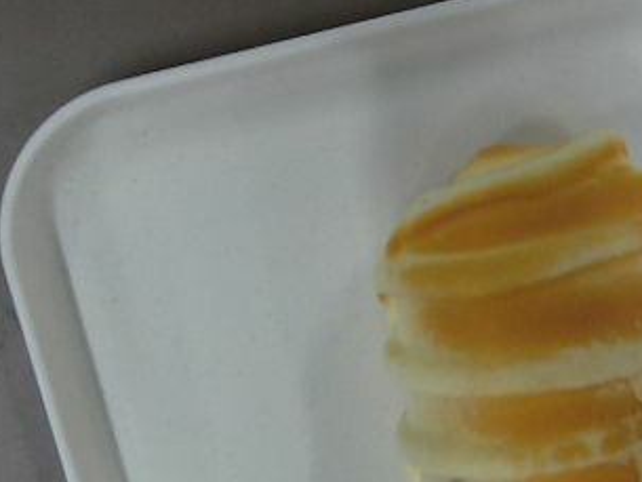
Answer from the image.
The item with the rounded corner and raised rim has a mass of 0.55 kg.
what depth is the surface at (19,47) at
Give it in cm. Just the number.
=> 21.8
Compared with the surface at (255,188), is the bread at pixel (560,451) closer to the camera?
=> Yes.
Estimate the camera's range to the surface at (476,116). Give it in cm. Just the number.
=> 22.1
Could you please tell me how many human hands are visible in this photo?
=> There are no human hands visible.
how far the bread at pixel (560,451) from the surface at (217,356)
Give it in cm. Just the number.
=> 8.2
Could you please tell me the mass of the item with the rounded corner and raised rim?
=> Its mass is 0.55 kg.
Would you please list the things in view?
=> Golden-brown bread, white tray, grey surface
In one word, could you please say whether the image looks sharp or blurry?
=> Blurry
